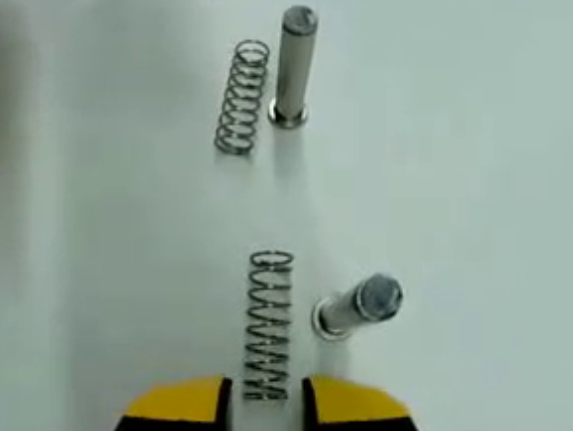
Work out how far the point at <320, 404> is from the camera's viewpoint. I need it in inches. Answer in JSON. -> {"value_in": 3.5}
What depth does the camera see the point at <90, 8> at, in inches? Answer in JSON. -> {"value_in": 7.4}
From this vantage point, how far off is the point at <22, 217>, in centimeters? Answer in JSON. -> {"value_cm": 14.9}
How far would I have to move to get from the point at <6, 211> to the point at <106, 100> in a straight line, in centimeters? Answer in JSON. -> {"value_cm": 6.7}
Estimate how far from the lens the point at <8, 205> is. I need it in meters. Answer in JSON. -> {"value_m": 0.150}
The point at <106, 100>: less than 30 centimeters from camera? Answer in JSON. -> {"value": true}
